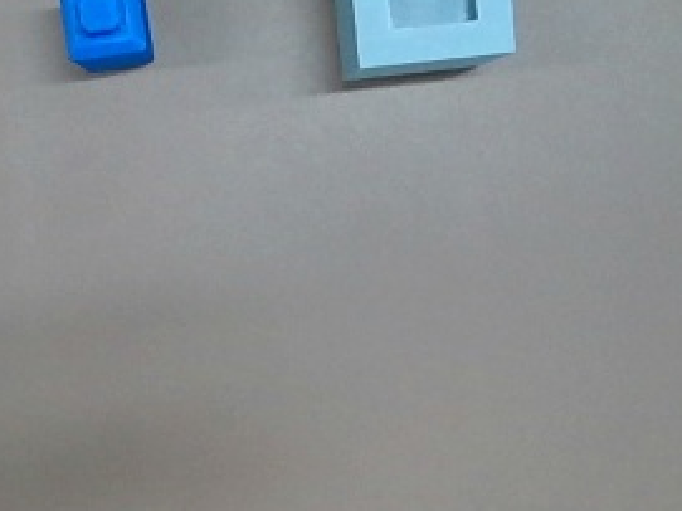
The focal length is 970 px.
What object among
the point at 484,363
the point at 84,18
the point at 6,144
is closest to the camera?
the point at 84,18

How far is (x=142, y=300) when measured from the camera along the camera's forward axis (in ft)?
2.087

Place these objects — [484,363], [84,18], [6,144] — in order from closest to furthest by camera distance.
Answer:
[84,18] < [6,144] < [484,363]

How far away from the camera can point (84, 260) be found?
2.065 feet

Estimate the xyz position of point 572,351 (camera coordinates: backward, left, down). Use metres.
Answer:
(-0.673, -0.154, 0.065)

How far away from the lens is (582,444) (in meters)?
0.678

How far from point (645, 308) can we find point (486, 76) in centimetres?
19.0

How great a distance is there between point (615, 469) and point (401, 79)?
0.996ft

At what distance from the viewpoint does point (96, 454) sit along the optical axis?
638mm

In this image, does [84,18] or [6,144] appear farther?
[6,144]

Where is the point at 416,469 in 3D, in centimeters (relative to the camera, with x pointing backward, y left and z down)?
(-66.5, -5.0, 14.6)

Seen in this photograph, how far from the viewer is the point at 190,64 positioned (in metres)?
0.629

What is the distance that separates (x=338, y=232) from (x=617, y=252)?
18.8 centimetres

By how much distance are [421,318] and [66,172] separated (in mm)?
254

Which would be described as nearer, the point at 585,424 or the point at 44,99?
the point at 44,99

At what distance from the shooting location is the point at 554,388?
0.672 metres

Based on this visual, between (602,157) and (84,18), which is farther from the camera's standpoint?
(602,157)

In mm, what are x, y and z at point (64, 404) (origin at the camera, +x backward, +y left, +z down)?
(-634, 186, 100)

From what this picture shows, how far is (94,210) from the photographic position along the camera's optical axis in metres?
0.628

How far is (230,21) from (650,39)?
27.5cm

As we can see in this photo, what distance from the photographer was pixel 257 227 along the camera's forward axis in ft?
2.106

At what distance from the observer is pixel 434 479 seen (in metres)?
0.667

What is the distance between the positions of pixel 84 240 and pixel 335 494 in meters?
0.242
